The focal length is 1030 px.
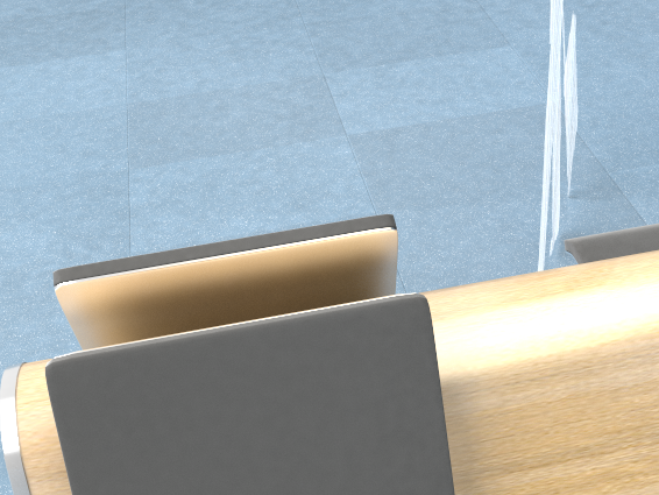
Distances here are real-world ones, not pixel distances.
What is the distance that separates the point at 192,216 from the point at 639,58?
1.79m

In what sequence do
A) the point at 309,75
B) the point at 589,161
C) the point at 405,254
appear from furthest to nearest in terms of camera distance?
the point at 309,75 > the point at 589,161 > the point at 405,254

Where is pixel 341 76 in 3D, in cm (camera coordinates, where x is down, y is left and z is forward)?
(-64, -5, 390)

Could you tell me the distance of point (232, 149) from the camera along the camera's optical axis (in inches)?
139

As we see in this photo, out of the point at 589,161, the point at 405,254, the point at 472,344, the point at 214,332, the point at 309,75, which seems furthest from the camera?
the point at 309,75

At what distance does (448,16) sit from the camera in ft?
14.0

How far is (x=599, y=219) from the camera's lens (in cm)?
299

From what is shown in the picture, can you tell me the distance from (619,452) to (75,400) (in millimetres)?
773

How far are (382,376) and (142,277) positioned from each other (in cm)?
37

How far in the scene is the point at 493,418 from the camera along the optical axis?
1.44 meters

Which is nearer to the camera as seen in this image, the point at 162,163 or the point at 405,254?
the point at 405,254

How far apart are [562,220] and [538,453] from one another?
1.62 metres

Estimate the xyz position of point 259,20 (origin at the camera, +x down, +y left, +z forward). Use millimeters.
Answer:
(-956, 295, 4404)

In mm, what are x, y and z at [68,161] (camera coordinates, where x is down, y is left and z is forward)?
(-291, 885, 3554)

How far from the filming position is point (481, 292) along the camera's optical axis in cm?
149

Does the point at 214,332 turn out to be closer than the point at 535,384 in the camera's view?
Yes

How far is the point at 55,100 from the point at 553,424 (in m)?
2.94

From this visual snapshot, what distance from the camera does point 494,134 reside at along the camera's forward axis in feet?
11.3

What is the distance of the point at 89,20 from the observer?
4.56 m

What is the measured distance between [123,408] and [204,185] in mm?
2078

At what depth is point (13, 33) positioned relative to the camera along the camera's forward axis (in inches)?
178

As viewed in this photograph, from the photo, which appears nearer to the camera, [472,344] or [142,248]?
[472,344]

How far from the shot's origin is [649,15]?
411 centimetres
